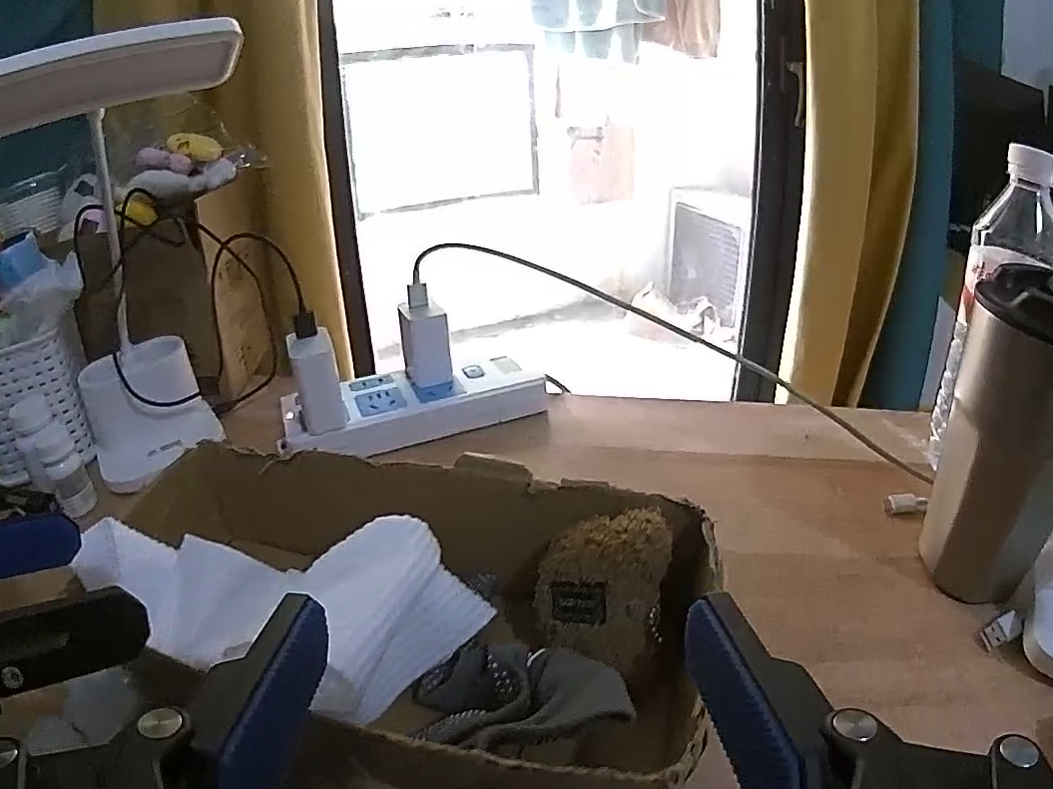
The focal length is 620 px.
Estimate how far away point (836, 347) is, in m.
0.881
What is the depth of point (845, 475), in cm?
36.6
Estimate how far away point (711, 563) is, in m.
0.219
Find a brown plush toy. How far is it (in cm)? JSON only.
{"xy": [604, 581], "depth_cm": 23.7}
